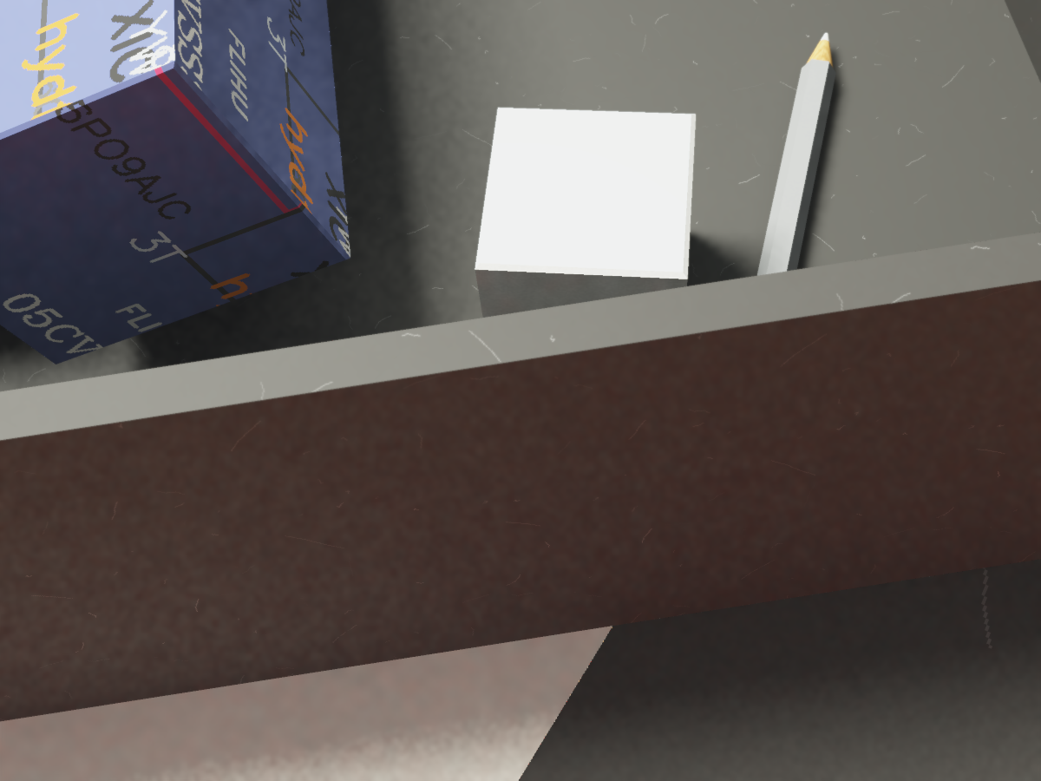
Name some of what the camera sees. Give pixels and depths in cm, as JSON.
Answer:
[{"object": "block", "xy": [584, 207], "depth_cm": 31.5}]

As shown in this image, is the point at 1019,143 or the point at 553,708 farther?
the point at 1019,143

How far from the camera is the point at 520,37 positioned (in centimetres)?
40.5

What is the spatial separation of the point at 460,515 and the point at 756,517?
0.200 ft

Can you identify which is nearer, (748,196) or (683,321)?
(683,321)

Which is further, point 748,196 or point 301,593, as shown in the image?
point 748,196

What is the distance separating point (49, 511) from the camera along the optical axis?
0.234 m

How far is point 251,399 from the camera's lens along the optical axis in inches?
8.38

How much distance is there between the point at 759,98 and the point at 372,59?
0.365 feet

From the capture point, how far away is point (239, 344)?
1.176 ft

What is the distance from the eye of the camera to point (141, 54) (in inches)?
10.12

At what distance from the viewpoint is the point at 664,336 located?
21.4 cm

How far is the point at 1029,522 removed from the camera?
298 mm

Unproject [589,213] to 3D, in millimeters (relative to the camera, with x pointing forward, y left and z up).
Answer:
(314, -15, 40)

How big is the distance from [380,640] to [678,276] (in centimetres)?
10.3

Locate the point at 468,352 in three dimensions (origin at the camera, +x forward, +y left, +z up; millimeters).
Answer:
(214, 8, 6)

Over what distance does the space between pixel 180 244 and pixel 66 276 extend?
0.087ft

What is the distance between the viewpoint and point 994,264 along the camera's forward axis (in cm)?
21.6
